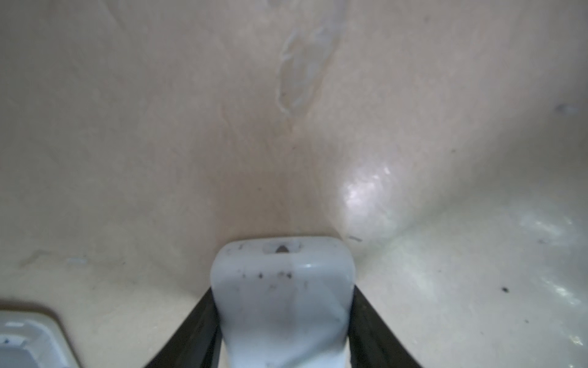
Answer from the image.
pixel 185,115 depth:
0.063 m
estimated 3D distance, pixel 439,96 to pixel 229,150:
0.066 m
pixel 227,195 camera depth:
0.074 m
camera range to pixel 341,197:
0.075 m
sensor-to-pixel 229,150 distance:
0.068 m
